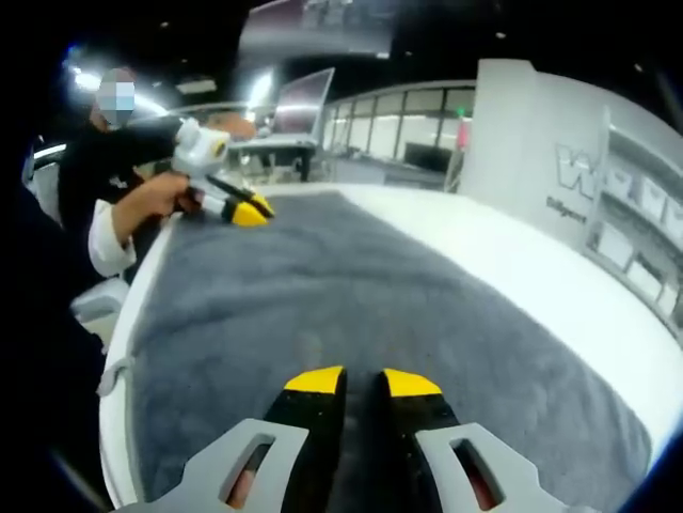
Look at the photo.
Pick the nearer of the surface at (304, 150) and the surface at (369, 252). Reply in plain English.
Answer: Out of the surface at (304, 150) and the surface at (369, 252), closest to the camera is the surface at (369, 252).
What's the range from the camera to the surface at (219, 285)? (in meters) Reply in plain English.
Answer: In camera coordinates, the surface at (219, 285) has a depth of 0.168 m.
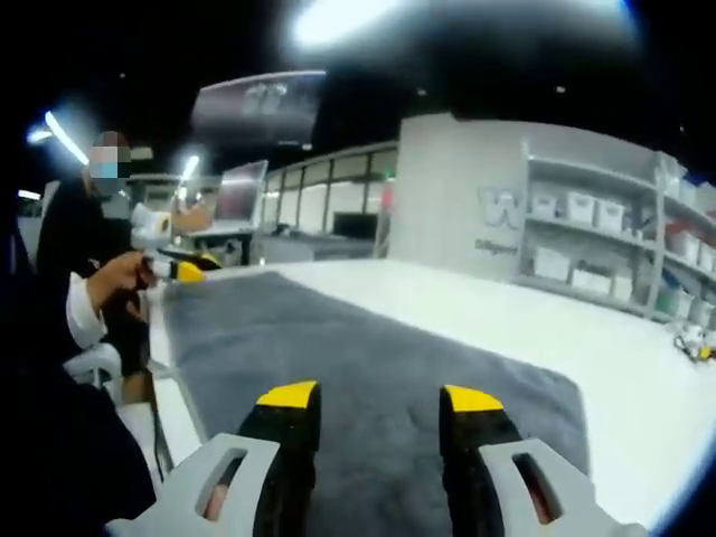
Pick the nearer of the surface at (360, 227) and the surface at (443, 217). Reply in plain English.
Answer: Out of the surface at (360, 227) and the surface at (443, 217), closest to the camera is the surface at (443, 217).
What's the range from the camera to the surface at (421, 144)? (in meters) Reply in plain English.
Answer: In camera coordinates, the surface at (421, 144) has a depth of 2.856 m.
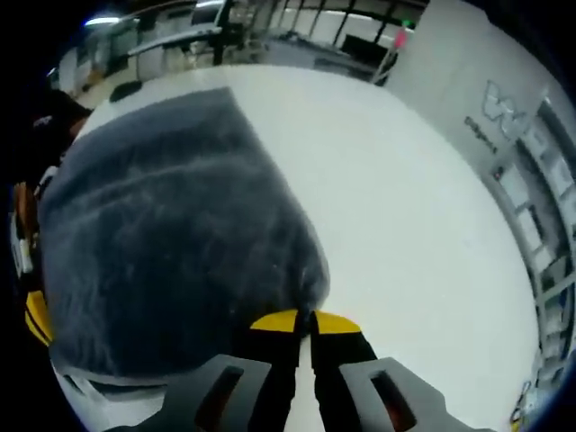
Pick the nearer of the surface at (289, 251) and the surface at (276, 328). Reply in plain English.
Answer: Out of the surface at (289, 251) and the surface at (276, 328), closest to the camera is the surface at (276, 328).
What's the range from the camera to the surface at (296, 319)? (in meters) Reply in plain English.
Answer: In camera coordinates, the surface at (296, 319) has a depth of 0.085 m.
